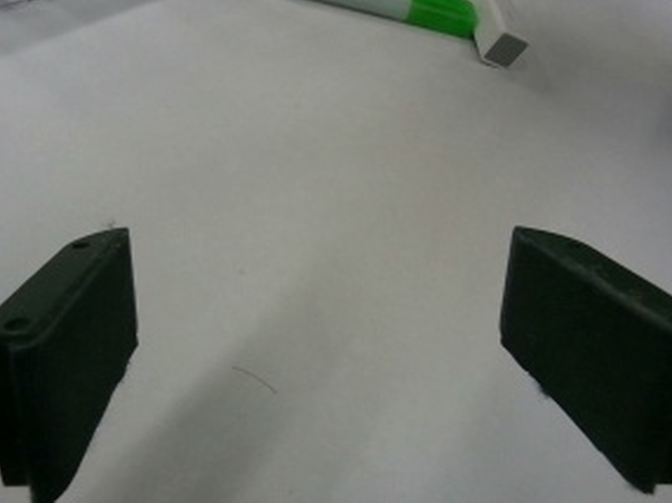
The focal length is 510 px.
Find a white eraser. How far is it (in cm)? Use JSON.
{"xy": [499, 36], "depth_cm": 27.0}
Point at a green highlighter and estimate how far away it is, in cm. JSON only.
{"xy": [424, 5], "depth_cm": 28.8}
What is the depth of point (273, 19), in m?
0.269
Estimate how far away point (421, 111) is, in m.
0.245
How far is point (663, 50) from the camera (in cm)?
34.7
